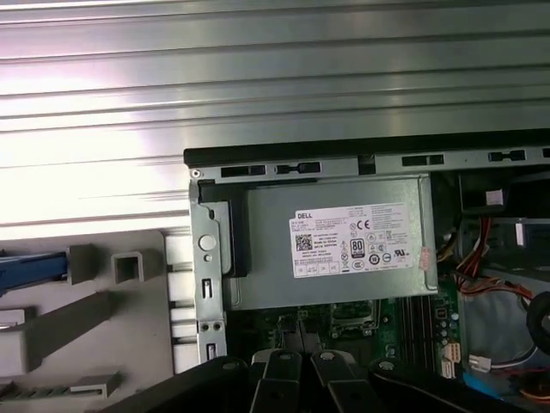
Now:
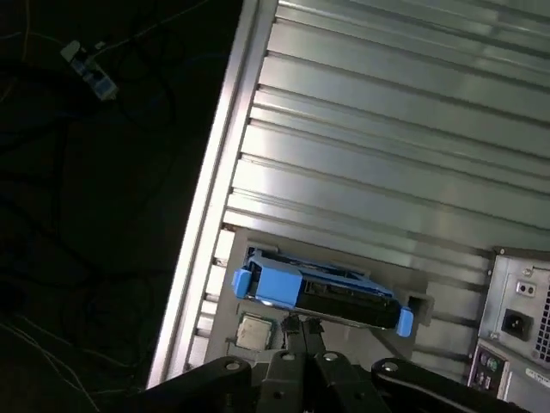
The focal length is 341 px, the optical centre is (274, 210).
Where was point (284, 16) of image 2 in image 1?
out of view
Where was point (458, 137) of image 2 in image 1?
[155, 87]
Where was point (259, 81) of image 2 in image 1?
out of view
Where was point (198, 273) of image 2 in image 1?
out of view
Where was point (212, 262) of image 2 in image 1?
out of view
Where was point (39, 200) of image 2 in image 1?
out of view
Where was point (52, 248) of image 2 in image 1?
out of view
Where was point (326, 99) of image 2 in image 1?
[14, 93]
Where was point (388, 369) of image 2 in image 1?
on the gripper
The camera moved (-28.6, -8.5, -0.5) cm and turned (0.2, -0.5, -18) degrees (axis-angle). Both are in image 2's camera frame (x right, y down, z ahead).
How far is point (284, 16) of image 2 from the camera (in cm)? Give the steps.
In image 1: out of view, so can't triangulate
Depth ≈ 37.6 cm
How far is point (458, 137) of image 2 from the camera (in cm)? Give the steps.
In image 1: (155, 87)
Lens distortion: small
Without the rotation = (155, 87) rotated by (-0.2, 0.5, 18) degrees = (202, 58)
Disparity in x = 202 - 458 = -256 px
Pixels from centre = 202 - 274 = -72 px
Depth = (focal length * move right - pixels from centre * move ahead) / disparity = (341 * (-28.6) - (-72) * (-0.5)) / (-256) = (-9752.6 - 36) / (-256) = -9788.6 / (-256) = 38.2 cm
